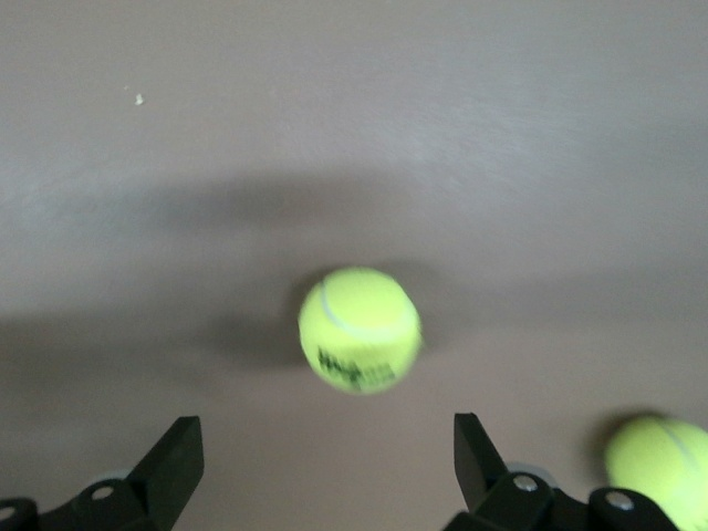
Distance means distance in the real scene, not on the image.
<question>How far apart, point to point, are the spot at (x=335, y=396) and the spot at (x=294, y=237)?</question>
<answer>113mm</answer>
<question>How far apart, point to point, are the spot at (x=198, y=324) and the spot at (x=595, y=195)?</question>
<answer>268mm</answer>
<question>How far apart, point to point, are the spot at (x=576, y=118) and the spot at (x=104, y=427)?</question>
<answer>378mm</answer>
<question>How far is the spot at (x=595, y=195) from where the picture was taken?</question>
<answer>262mm</answer>
